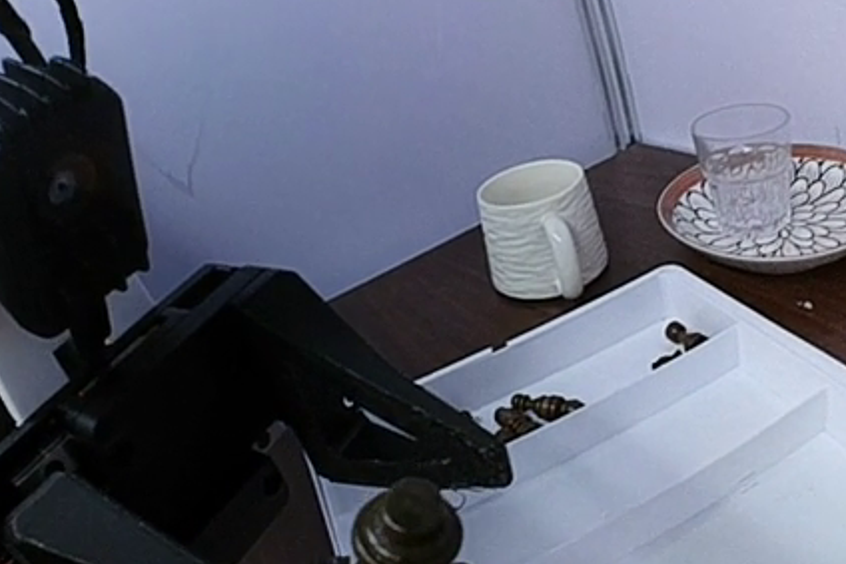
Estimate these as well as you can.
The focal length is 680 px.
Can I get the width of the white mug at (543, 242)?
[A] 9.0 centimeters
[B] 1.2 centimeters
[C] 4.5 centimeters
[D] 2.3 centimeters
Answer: A
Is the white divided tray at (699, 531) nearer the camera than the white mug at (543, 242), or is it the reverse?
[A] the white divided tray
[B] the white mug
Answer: A
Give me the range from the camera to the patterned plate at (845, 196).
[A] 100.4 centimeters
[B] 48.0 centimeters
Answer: B
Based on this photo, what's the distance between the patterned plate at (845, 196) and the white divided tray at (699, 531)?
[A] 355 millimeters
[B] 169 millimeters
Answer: A
